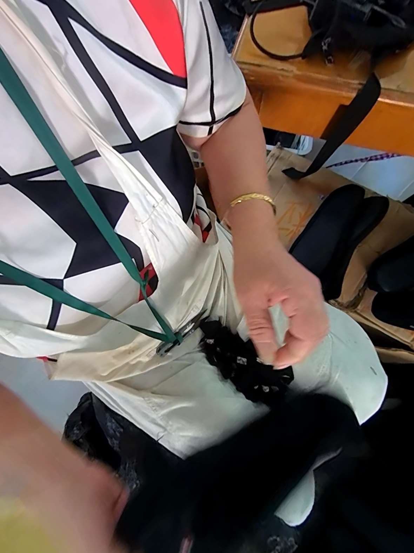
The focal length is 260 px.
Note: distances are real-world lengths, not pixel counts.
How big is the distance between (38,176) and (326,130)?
0.490m

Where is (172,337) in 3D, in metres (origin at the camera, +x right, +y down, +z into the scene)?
(-0.051, 0.089, 0.382)

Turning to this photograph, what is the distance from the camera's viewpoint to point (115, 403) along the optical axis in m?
0.420

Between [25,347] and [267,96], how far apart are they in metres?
0.492

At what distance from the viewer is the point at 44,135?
6.17 inches

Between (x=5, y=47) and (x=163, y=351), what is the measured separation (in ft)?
1.154

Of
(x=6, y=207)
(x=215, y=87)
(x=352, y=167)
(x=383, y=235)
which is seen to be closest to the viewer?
(x=6, y=207)

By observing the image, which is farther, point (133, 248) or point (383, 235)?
point (383, 235)

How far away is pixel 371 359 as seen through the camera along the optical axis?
408 mm

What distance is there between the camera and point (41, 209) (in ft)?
0.632

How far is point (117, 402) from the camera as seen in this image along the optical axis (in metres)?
0.417

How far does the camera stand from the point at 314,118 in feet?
1.511

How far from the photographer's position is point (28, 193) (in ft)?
0.583

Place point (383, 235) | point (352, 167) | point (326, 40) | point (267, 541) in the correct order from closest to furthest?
point (326, 40)
point (267, 541)
point (383, 235)
point (352, 167)

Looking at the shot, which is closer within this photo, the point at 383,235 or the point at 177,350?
the point at 177,350

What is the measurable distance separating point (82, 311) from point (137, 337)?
13.3cm

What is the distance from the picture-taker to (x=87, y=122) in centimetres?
16.4

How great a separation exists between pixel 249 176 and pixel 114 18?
16.8 centimetres

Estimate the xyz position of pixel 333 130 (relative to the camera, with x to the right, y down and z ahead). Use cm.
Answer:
(22.4, -25.8, 46.6)

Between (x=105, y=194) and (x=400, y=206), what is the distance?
0.707m

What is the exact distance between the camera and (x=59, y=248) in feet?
0.680

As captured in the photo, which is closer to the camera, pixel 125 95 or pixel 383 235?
pixel 125 95

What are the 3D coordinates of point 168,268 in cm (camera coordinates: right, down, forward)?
(-4.1, -0.9, 28.2)
